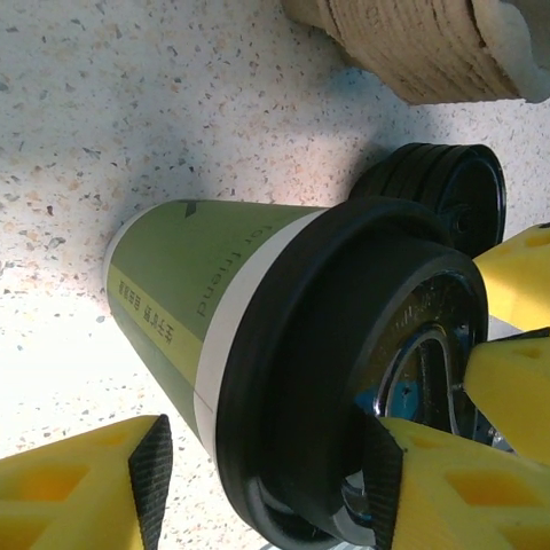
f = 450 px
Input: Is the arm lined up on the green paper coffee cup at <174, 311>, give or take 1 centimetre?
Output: no
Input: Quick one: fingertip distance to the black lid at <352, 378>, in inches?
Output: roughly 1.0 inches
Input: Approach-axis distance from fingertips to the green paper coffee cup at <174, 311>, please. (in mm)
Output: roughly 29 millimetres
